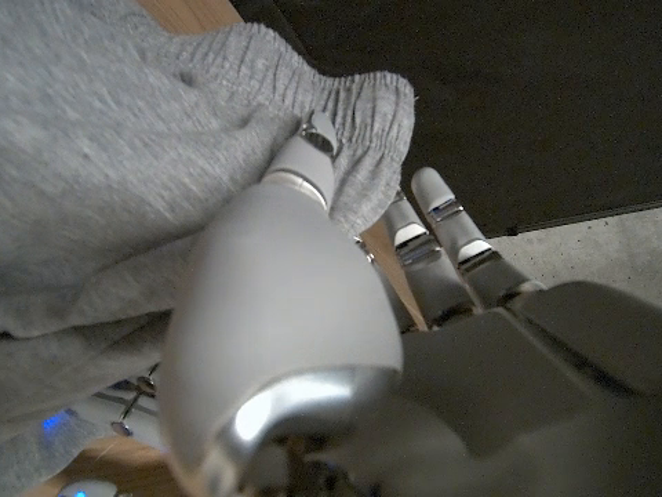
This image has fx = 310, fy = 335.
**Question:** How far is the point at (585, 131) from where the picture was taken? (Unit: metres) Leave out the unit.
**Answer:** 0.535

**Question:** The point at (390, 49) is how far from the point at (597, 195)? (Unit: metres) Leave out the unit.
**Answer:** 0.599

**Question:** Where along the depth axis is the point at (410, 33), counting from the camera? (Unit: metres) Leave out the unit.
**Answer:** 0.398

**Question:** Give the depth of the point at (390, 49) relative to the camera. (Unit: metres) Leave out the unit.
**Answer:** 0.415

